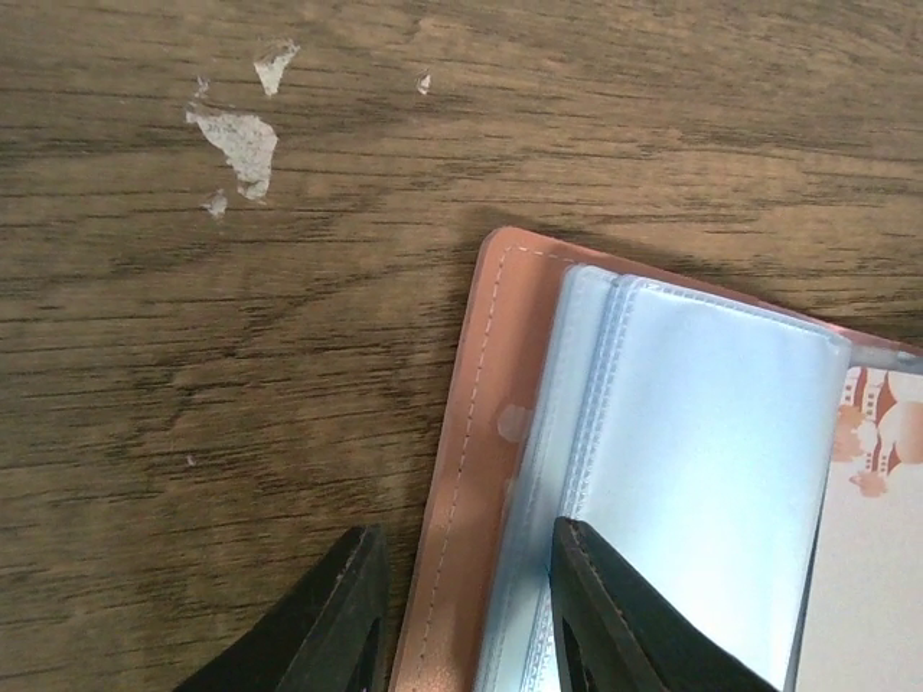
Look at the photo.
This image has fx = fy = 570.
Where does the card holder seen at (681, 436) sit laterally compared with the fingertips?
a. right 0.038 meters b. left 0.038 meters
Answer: a
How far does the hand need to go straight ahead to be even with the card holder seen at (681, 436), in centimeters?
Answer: 1.4 centimeters
